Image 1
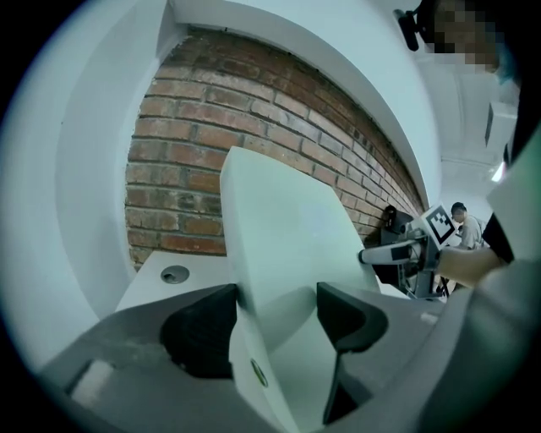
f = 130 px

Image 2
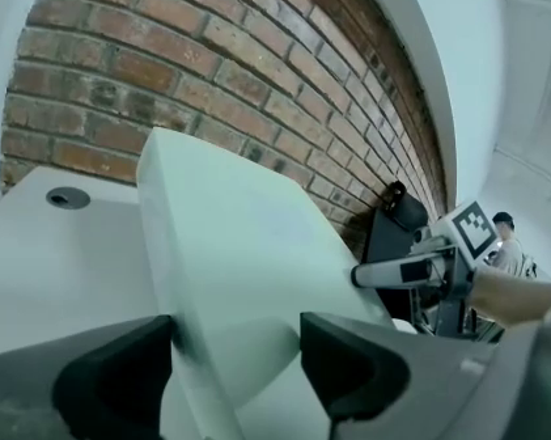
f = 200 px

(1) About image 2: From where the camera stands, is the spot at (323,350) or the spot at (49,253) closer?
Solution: The spot at (323,350).
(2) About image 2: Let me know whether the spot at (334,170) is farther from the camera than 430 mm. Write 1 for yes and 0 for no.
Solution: 1
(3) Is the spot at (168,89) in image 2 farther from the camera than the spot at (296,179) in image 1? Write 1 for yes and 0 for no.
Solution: 1
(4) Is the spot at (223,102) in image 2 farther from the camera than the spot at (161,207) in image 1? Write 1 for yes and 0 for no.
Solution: 1
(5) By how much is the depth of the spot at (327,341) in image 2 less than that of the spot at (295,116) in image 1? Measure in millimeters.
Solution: 254 mm.
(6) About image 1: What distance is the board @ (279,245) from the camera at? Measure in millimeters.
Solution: About 94 mm.
